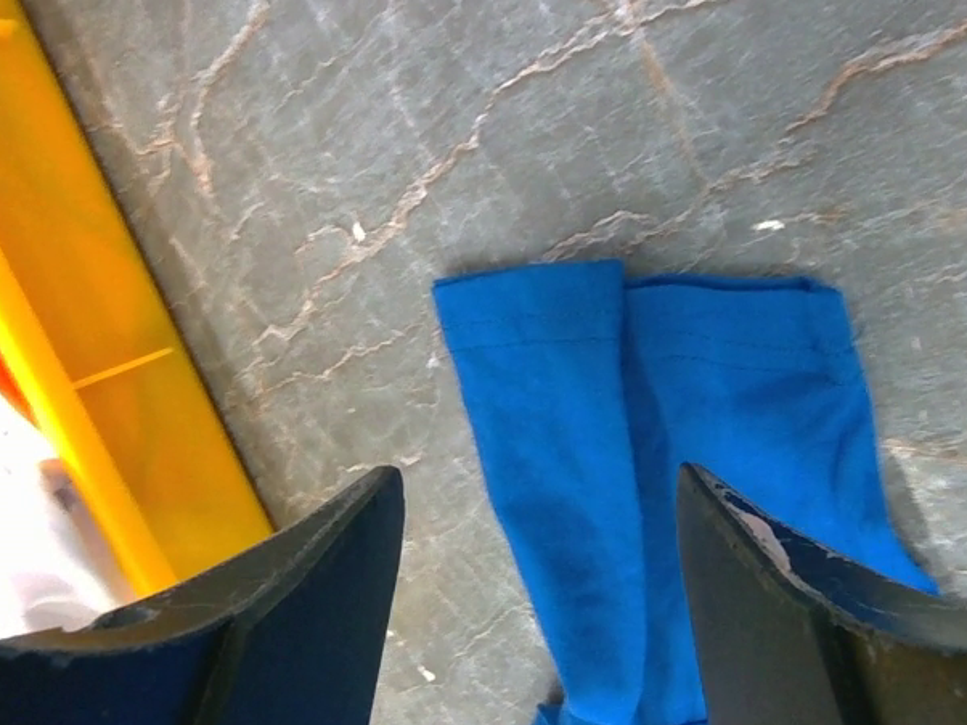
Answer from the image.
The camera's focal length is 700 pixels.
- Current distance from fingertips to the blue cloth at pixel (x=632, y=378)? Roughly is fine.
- around 38 mm
